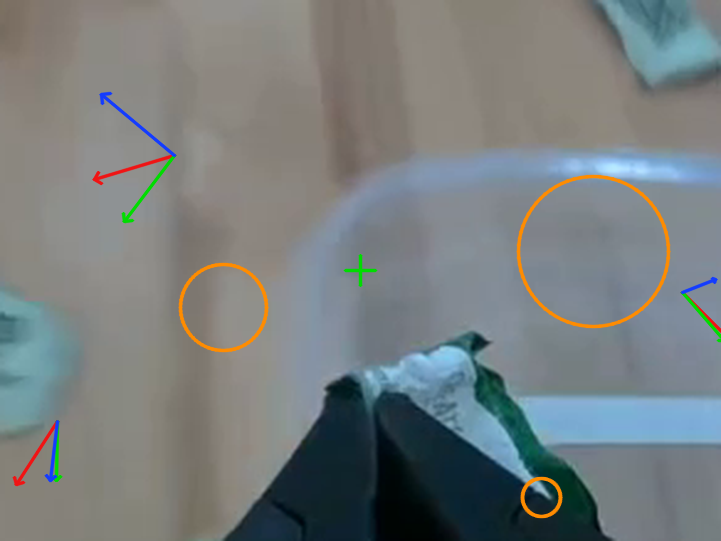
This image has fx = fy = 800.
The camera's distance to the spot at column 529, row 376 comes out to 21.3 cm.
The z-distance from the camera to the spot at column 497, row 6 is 27.0 cm.
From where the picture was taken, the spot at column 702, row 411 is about 21.4 cm away.
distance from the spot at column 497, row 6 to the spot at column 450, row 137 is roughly 5.7 cm
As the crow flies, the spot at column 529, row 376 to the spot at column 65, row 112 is 15.4 cm.
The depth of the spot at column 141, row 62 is 24.5 cm.
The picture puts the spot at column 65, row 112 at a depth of 23.5 cm.
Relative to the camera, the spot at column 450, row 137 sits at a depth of 24.4 cm.
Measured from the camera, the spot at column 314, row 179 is 23.3 cm away.
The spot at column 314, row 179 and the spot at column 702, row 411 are 12.1 cm apart.
